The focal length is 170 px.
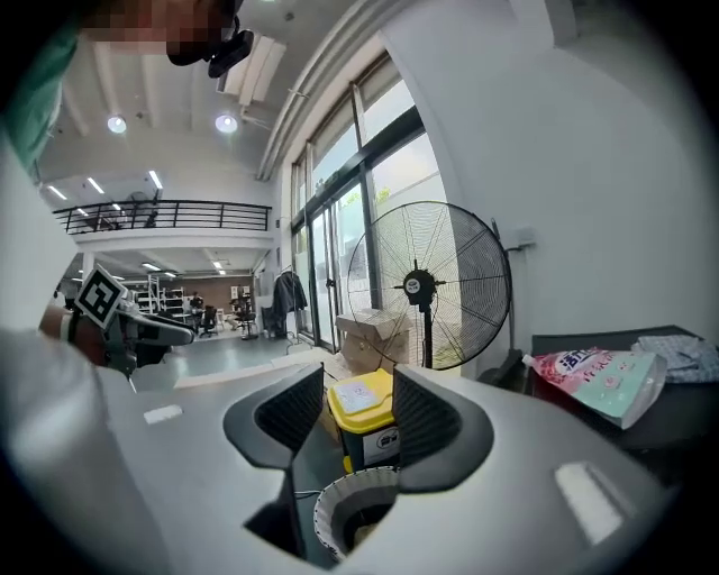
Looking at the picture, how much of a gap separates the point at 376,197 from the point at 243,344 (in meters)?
3.797

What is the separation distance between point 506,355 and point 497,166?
3.186 ft

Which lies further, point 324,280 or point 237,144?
point 237,144

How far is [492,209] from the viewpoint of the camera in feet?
2.289

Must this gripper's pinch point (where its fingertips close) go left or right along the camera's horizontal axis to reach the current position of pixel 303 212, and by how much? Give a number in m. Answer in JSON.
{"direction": "left", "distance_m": 1.010}

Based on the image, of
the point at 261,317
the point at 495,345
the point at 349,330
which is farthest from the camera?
the point at 261,317

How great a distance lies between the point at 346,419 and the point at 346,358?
29.36 inches

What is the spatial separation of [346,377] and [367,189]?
1.844 m

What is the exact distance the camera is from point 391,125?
4.505 ft

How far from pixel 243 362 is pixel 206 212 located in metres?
3.786

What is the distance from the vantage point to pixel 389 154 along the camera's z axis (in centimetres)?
158.1

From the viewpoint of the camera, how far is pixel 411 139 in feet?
4.429

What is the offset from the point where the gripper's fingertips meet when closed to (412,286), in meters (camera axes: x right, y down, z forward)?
(0.272, -0.026, 0.674)

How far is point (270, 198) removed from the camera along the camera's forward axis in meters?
4.378

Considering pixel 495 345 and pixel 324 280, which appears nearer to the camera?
pixel 495 345

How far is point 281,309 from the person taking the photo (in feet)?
9.271

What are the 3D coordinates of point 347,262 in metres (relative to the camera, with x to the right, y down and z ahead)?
(-0.118, -0.250, 2.213)

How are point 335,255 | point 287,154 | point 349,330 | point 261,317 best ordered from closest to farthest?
point 349,330
point 335,255
point 287,154
point 261,317

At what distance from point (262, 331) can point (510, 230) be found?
4.928 meters

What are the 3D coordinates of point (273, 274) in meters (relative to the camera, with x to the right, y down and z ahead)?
(-2.193, -0.177, 4.231)

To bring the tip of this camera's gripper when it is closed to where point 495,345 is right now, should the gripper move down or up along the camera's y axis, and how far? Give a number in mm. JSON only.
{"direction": "down", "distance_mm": 279}

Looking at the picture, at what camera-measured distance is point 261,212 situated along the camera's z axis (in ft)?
13.899

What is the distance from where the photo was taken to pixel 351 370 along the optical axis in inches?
44.64

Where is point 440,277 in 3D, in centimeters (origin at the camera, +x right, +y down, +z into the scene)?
(40.9, -1.6, 77.6)

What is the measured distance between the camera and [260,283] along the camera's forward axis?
13.675 ft

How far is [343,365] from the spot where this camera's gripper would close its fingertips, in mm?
1249

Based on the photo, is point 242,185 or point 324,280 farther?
point 242,185
